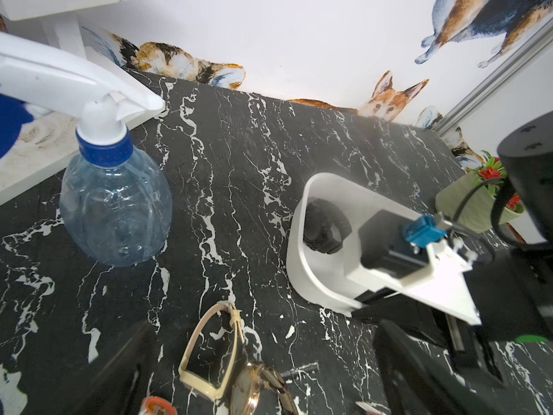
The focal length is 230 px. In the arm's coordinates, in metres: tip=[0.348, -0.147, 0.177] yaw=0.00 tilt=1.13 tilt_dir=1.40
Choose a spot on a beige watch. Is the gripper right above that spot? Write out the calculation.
Beige watch: pixel (198, 384)
Going straight down, the gripper lands at: (207, 362)
Offset right in the image ≈ -0.010 m
Offset up in the image ≈ -0.016 m
Image right, in the arm's axes = (cos(yaw), sin(yaw)) = (cos(0.00), sin(0.00)) = (1.000, 0.000)
Image up, in the arm's axes = (-sin(yaw), cos(yaw)) = (0.000, 1.000)
Move = offset right · image right + offset up · image up = -0.010 · (1.000, 0.000) + (-0.016) · (0.000, 1.000) = (-0.010, -0.016) m
Target = tip + move = (0.348, -0.147) + (-0.010, -0.016) = (0.338, -0.163) m
Distance to move = √((-0.010)² + (-0.016)²) = 0.019 m
Lined up (within 0.02 m)? 0.019 < 0.02, so yes
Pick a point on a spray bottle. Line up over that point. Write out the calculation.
Spray bottle: pixel (32, 80)
Going straight down, the gripper lands at: (207, 362)
Offset right in the image ≈ -0.120 m
Offset up in the image ≈ 0.091 m
Image right, in the arm's axes = (cos(yaw), sin(yaw)) = (cos(0.00), sin(0.00)) = (1.000, 0.000)
Image up, in the arm's axes = (-sin(yaw), cos(yaw)) = (0.000, 1.000)
Move = offset right · image right + offset up · image up = -0.120 · (1.000, 0.000) + 0.091 · (0.000, 1.000) = (-0.120, 0.091) m
Target = tip + move = (0.348, -0.147) + (-0.120, 0.091) = (0.228, -0.056) m
Distance to move = √((-0.120)² + 0.091²) = 0.151 m
Already lined up (within 0.02 m)? 0.151 ≥ 0.02, so no
